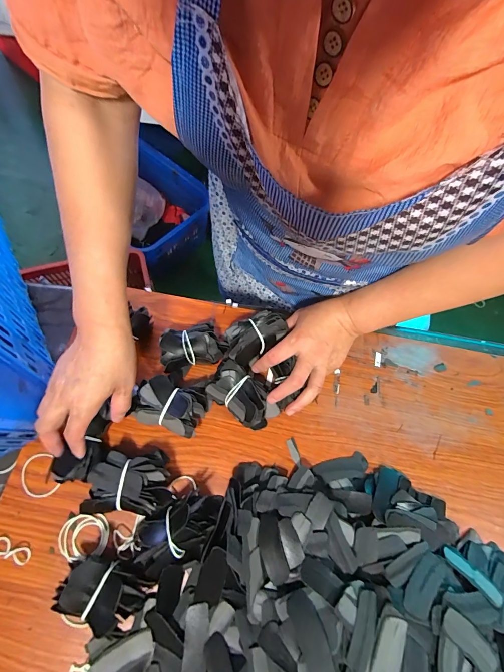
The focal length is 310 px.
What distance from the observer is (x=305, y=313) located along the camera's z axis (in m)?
0.427

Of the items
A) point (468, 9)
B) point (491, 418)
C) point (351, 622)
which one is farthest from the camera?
point (491, 418)

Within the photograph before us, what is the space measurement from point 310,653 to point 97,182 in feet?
1.633

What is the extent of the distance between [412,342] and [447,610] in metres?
0.337

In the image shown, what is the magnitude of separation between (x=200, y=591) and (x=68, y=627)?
15.6 cm

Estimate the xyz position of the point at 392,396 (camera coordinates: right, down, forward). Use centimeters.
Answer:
(21.2, 9.1, 47.0)

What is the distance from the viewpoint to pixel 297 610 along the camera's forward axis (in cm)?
31.6

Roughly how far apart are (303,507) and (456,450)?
0.246 m

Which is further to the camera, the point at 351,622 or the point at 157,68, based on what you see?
the point at 351,622

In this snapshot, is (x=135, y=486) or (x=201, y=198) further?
(x=201, y=198)

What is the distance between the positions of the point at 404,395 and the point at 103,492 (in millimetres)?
432

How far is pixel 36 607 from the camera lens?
359 millimetres

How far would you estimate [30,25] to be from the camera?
0.224m

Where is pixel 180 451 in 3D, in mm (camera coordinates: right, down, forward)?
(-97, 157, 424)

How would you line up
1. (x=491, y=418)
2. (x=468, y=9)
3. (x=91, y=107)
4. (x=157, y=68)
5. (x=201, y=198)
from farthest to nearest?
(x=201, y=198)
(x=491, y=418)
(x=91, y=107)
(x=157, y=68)
(x=468, y=9)

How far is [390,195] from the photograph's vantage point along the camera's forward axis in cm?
19.7

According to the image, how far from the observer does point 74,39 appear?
22.5 cm

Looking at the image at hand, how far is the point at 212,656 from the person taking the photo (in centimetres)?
32.7

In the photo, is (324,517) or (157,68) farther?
(324,517)

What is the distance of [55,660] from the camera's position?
1.124 feet

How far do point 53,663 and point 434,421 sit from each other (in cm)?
55.3

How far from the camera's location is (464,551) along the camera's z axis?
391mm

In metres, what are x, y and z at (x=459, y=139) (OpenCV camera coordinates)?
(0.107, -0.102, 0.161)
